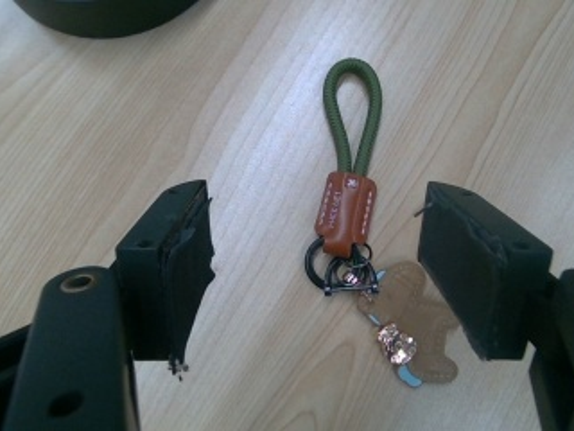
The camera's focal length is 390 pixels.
Camera-to-brown leather tag at x=343, y=219 range (centimetres)? Use a full sentence.
Answer: The z-distance from the camera to the brown leather tag at x=343, y=219 is 18.8 centimetres.
Any idea how wide the brown leather tag at x=343, y=219 is (centimetres)? Use a full sentence.
Answer: For the brown leather tag at x=343, y=219, the width is 2.4 centimetres.
How long is the brown leather tag at x=343, y=219 from one end to the other (centimetres)? Use a full sentence.
Answer: At full length, the brown leather tag at x=343, y=219 measures close to 4.0 centimetres.
